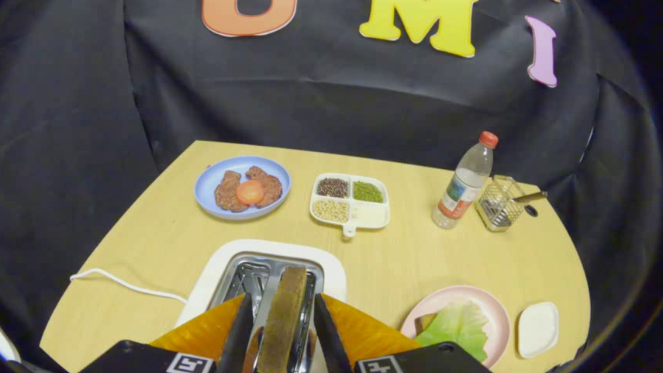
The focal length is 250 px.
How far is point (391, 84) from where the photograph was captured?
0.65 meters

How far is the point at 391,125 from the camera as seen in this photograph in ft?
2.39

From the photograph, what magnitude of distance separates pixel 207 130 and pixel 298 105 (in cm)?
31.6

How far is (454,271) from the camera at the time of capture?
39.6cm

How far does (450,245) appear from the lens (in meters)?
0.45

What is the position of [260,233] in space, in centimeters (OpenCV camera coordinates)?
(-12.2, 9.4, 41.8)

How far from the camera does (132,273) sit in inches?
11.27

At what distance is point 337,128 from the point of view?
738 mm

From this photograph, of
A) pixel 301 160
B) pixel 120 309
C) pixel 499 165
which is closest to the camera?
pixel 120 309

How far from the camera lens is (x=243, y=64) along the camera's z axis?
59.5 centimetres

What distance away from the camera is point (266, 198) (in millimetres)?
469

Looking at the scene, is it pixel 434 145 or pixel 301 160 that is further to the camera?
pixel 434 145

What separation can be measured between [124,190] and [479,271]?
41.65 inches

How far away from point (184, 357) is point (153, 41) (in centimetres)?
85.5

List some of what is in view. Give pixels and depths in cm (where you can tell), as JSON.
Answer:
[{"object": "counter", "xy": [398, 260], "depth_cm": 40.8}, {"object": "toaster", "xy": [266, 267], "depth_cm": 19.5}, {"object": "greens", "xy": [456, 326], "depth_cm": 27.1}, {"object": "bread slice", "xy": [283, 322]}, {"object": "pink plate", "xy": [491, 306]}]

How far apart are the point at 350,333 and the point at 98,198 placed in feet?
2.89

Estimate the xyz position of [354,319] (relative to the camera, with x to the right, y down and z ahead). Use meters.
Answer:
(0.014, 0.075, 0.107)

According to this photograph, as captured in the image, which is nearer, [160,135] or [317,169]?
[317,169]
